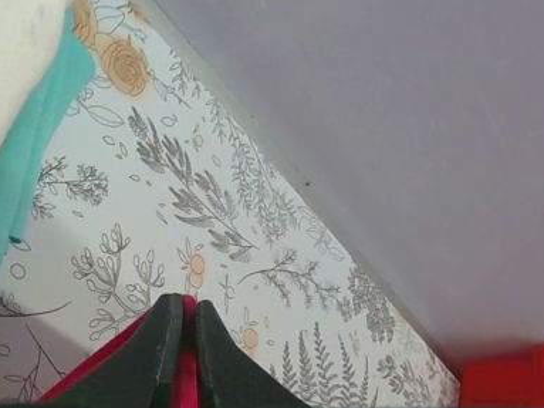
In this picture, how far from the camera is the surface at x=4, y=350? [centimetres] 19.3cm or so.
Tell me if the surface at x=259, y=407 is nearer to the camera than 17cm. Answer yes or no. Yes
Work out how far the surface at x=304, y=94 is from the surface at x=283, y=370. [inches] Around 6.7in.
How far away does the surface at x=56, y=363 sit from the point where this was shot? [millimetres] Around 210mm.
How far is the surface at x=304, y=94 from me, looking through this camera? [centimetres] 35.8cm, roughly.
